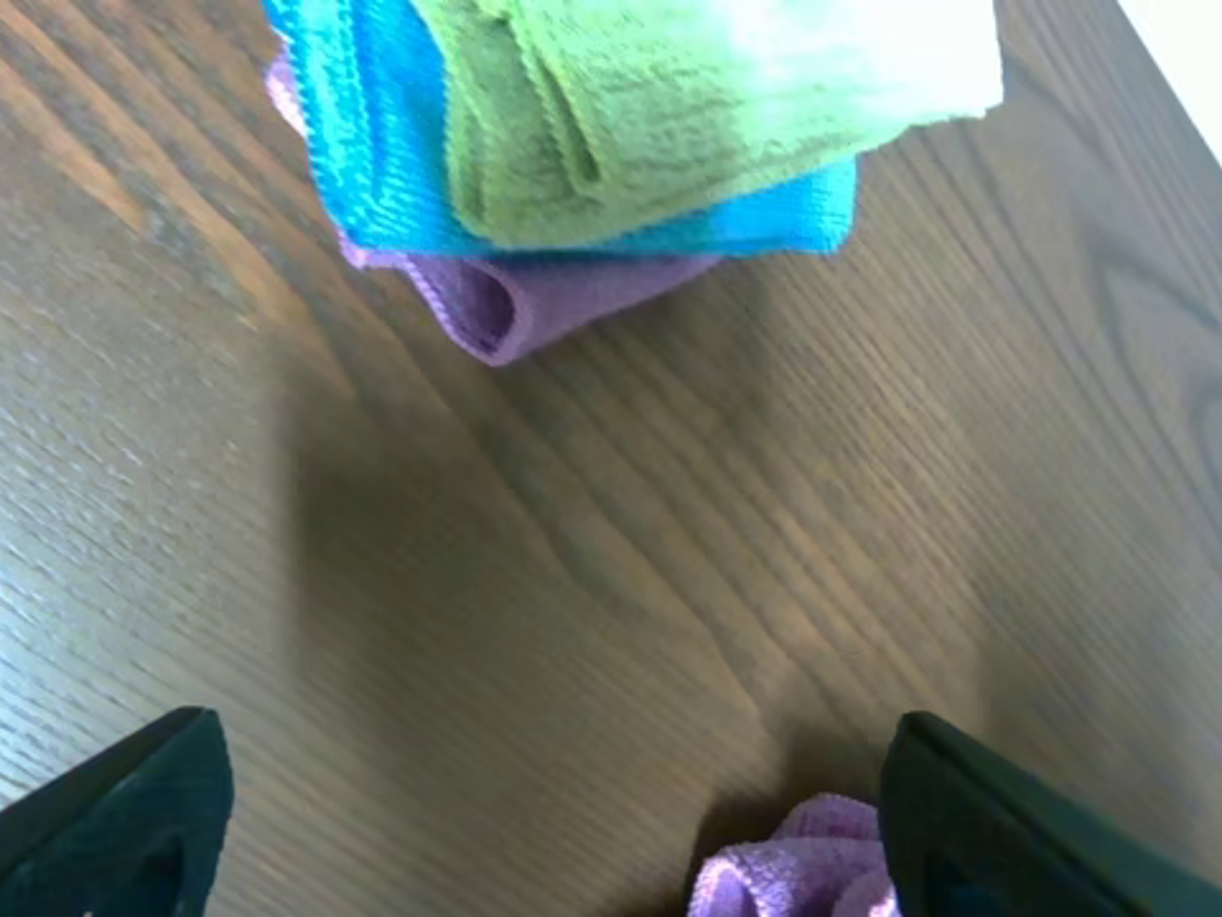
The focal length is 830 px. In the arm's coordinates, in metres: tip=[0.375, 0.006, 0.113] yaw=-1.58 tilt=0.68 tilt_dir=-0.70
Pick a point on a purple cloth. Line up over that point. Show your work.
Purple cloth: pixel (518, 301)
Spot straight below the gripper: (315, 616)
Gap right in the image ≈ 0.036 m
Gap up in the image ≈ 0.075 m
Image right, in the arm's axes = (cos(yaw), sin(yaw)) = (cos(-1.58), sin(-1.58)) = (-0.009, -1.000)
Image up, in the arm's axes = (-sin(yaw), cos(yaw)) = (1.000, -0.009)
Move = gap right × image right + gap up × image up = 0.036 × (-0.009, -1.000) + 0.075 × (1.000, -0.009) = (0.075, -0.037) m
Target = tip + move = (0.375, 0.006) + (0.075, -0.037) = (0.450, -0.031) m
Distance to move = √(0.075² + (-0.037)²) = 0.084 m
Already lined up (within 0.02 m)? 0.084 ≥ 0.02, so no
